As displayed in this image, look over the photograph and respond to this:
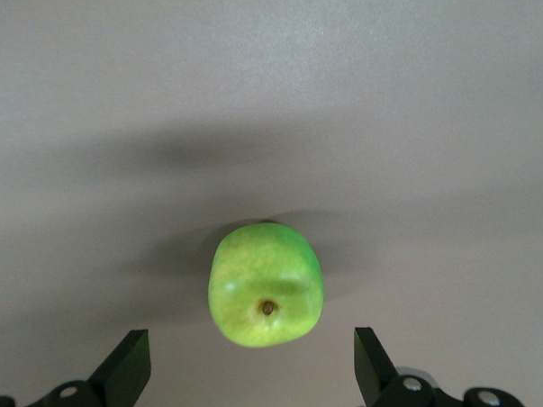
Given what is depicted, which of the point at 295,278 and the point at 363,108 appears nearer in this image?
the point at 295,278

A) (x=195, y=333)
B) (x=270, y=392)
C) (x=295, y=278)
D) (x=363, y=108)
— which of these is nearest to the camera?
(x=295, y=278)

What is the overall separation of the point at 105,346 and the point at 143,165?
0.538 ft

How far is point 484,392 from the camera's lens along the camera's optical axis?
0.316ft

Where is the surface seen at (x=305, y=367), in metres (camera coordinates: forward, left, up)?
(0.311, -0.031, -0.148)

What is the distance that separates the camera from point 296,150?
24.9 centimetres

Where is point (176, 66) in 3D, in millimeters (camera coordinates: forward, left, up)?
(228, 62, 90)

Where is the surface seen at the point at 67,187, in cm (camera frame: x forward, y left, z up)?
(25.1, 14.7, 1.1)

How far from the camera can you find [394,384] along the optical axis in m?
0.105

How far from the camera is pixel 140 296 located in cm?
28.1

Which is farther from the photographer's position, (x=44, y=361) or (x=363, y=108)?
(x=44, y=361)

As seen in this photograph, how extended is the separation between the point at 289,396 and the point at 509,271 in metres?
0.223

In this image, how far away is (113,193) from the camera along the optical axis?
254 millimetres

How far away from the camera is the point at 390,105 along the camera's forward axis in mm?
241

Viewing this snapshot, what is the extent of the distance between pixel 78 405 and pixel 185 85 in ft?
0.629

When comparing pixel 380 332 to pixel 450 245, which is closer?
pixel 450 245

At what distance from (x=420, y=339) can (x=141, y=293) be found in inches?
9.60

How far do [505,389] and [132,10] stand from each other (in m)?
0.446

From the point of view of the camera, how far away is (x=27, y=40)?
0.220 m

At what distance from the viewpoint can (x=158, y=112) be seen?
23.7 centimetres

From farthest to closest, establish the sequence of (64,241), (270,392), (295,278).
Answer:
1. (270,392)
2. (64,241)
3. (295,278)

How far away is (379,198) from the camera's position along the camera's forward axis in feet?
0.861

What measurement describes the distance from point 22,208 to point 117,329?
0.120 m
